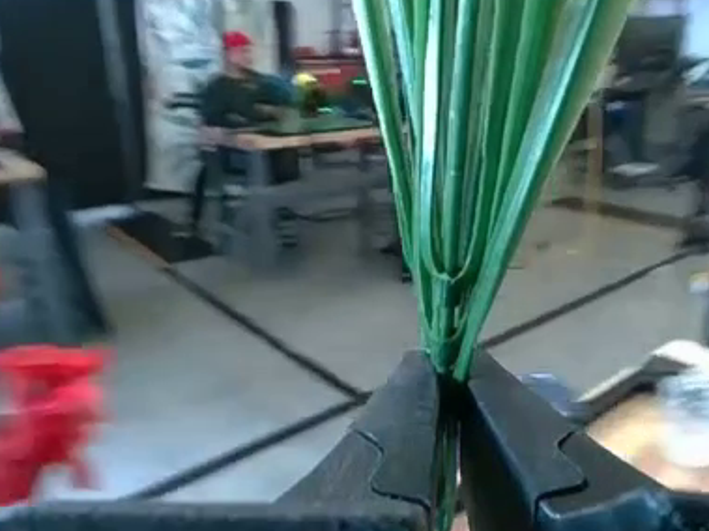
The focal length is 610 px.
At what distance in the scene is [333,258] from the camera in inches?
165.32

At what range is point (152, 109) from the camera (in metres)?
4.04

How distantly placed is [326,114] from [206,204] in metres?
1.14

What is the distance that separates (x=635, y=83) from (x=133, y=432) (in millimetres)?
4845

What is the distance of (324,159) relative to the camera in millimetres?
3914

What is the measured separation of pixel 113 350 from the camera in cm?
291.0

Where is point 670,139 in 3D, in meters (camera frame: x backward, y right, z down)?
(-5.007, 2.695, -1.077)

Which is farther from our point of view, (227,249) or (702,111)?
(702,111)

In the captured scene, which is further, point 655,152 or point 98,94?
point 655,152

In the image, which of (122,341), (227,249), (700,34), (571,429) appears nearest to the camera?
(571,429)

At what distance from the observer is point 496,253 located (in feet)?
0.31

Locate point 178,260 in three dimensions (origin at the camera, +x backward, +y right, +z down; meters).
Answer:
(-4.198, -1.187, -0.030)

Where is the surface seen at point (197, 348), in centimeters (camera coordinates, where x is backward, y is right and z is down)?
(-292.7, -74.3, 39.8)

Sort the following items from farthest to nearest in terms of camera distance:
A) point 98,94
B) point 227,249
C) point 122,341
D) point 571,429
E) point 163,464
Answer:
point 227,249
point 98,94
point 122,341
point 163,464
point 571,429

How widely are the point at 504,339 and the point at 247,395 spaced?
1.26 meters

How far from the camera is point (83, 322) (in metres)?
2.99

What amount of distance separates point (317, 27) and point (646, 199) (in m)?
3.11

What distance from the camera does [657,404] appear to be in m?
0.75

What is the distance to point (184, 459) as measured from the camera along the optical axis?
82.98 inches

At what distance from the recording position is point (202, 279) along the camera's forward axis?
3.85 metres

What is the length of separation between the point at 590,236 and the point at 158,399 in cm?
336.0

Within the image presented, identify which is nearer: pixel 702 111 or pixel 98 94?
pixel 98 94

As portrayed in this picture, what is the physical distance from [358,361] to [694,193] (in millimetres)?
3553
